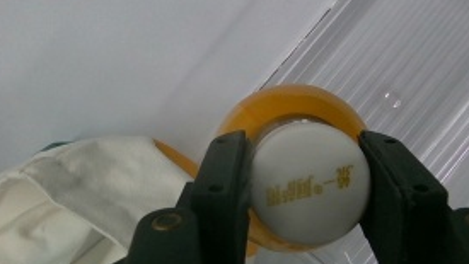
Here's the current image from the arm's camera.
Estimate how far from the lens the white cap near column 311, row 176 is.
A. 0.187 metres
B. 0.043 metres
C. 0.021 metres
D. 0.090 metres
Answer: D
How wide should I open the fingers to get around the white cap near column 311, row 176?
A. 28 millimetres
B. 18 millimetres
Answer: A
